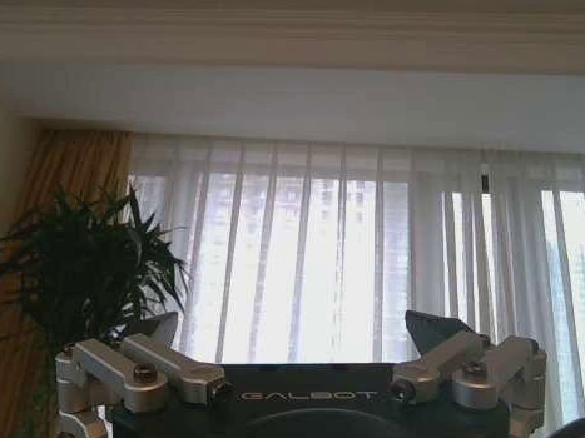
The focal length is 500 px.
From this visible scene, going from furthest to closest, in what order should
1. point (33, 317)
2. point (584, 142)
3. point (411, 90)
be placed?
point (584, 142) > point (411, 90) > point (33, 317)

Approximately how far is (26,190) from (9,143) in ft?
0.897

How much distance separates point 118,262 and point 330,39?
1175 millimetres

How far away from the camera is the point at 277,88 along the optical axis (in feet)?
6.890

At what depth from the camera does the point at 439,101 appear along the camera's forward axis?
6.978 ft

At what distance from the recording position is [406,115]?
227.6cm

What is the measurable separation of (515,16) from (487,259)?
120.7cm

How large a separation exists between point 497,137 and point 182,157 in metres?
1.673

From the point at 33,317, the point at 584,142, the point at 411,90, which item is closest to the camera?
the point at 33,317

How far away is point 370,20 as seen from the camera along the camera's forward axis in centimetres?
192.8

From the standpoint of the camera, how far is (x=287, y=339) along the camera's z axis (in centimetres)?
246.2

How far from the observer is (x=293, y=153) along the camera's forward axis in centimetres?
277.9

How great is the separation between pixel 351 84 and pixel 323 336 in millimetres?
1214

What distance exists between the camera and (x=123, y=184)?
2624 mm

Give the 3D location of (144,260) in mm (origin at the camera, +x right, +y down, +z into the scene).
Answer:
(-579, 163, 1913)

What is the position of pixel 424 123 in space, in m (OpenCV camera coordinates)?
(0.615, -0.451, 2.337)

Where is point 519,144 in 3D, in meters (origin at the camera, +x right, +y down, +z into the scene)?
(1.120, -0.371, 2.484)

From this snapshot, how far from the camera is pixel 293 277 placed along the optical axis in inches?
100.80

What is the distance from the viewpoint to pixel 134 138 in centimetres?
279.2

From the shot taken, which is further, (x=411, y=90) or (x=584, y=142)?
(x=584, y=142)

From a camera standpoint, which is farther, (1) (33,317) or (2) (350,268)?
(2) (350,268)

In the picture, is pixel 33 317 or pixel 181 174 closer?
pixel 33 317

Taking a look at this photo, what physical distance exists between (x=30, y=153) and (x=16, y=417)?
1358 mm
